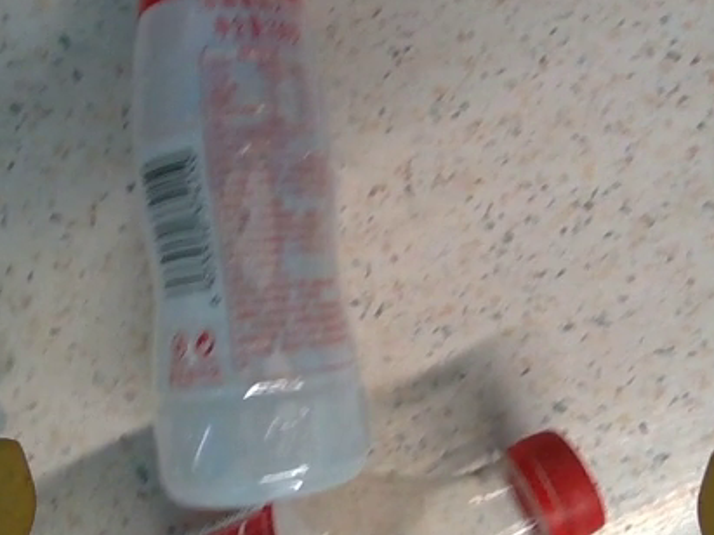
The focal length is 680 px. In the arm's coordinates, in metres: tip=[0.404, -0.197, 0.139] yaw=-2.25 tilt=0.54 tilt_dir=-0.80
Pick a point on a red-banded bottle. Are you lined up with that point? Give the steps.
Red-banded bottle: at (242, 197)
Spot straight below the gripper: (344, 391)
Offset right in the image ≈ -0.025 m
Offset up in the image ≈ 0.047 m
Image right, in the arm's axes = (cos(yaw), sin(yaw)) = (cos(-2.25), sin(-2.25)) = (-0.628, -0.778)
Image up, in the arm's axes = (-sin(yaw), cos(yaw)) = (0.778, -0.628)
Move = offset right · image right + offset up · image up = -0.025 · (-0.628, -0.778) + 0.047 · (0.778, -0.628) = (0.052, -0.010) m
Target = tip + move = (0.404, -0.197) + (0.052, -0.010) = (0.456, -0.207) m
Distance to move = √(0.052² + (-0.010)²) = 0.053 m
Lined up (within 0.02 m)? 0.053 ≥ 0.02, so no
